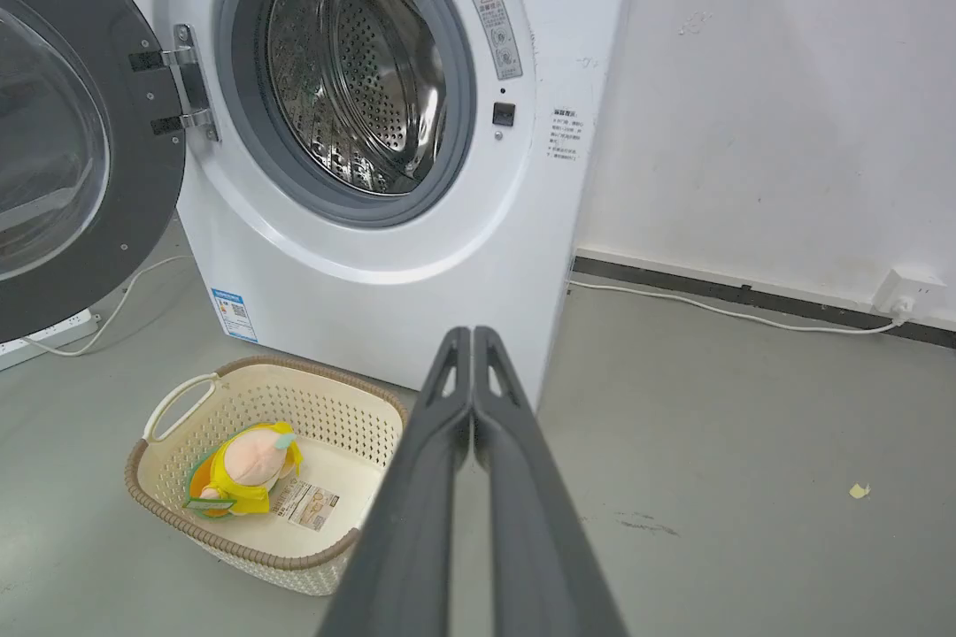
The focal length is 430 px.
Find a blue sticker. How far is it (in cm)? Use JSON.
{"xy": [229, 302], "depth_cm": 76.9}
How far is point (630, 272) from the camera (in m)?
1.059
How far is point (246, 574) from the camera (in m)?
0.531
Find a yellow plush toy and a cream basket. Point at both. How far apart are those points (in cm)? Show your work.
Yellow plush toy: at (237, 474), depth ≈ 50.0 cm
Cream basket: at (347, 417), depth ≈ 62.8 cm
Offset across the image ≈ 10.3 cm
Depth offset = 62.8 - 50.0 = 12.8 cm
Distance = √(offset across the image² + depth offset²) = √(10.3² + 12.8²) = 16.4 cm
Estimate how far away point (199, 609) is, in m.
0.499
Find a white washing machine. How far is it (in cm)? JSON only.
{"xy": [375, 122], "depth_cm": 88.1}
